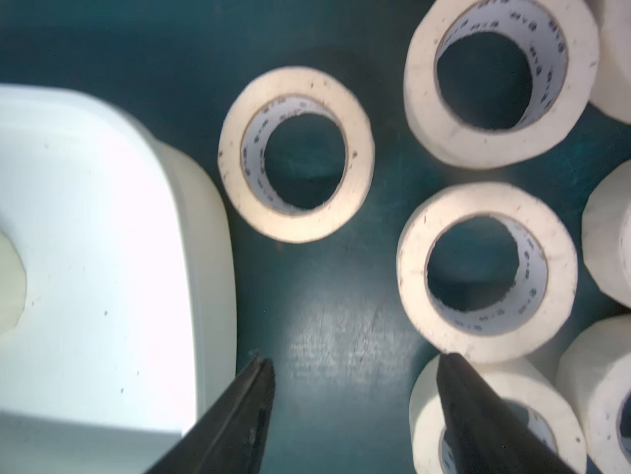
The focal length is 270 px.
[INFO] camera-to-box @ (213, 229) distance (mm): 197
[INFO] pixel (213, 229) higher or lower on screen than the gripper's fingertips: higher
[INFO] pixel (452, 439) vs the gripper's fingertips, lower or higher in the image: lower
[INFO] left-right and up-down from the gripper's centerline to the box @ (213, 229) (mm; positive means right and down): (-101, +0)
